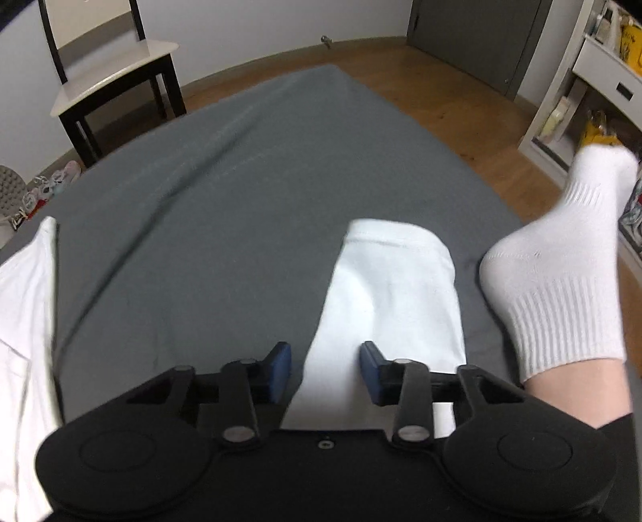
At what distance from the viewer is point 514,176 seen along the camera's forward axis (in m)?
0.971

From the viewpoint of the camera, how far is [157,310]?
6.05 inches

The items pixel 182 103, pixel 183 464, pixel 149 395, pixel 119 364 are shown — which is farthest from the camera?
pixel 182 103

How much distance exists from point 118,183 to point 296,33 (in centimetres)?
156.0

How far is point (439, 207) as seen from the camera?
0.634 feet

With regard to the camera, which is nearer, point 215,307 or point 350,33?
point 215,307

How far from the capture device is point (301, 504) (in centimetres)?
4.0

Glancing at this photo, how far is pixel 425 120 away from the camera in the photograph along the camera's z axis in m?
1.089

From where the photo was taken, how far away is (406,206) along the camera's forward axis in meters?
0.190

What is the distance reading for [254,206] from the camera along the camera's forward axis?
0.616 feet

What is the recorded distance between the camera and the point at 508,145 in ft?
3.516

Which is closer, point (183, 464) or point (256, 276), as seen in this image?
point (183, 464)

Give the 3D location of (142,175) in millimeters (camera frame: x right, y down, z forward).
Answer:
(-154, -88, 206)

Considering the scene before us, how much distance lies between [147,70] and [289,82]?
680 mm

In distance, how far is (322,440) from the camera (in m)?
0.056

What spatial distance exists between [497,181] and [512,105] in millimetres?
907

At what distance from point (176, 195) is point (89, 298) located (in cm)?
9.6

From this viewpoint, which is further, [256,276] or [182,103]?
[182,103]

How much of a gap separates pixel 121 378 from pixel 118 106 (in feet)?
4.315

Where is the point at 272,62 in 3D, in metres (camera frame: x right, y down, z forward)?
(-0.277, -1.139, 1.244)

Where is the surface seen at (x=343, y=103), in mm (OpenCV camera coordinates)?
(17, -168, 249)

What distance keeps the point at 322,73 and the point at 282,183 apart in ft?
0.663

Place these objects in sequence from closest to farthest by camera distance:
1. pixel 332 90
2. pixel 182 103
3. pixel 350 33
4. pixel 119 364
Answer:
pixel 119 364 < pixel 332 90 < pixel 182 103 < pixel 350 33
